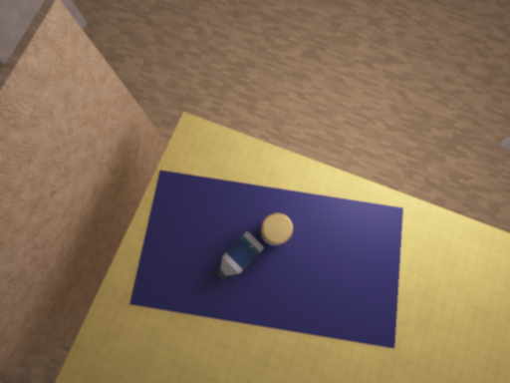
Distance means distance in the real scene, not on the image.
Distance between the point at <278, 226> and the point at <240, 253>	0.121 m
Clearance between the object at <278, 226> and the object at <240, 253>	0.016 m
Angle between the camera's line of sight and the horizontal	78°
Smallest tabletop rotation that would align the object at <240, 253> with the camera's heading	43°
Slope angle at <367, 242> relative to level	0°
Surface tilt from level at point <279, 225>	0°
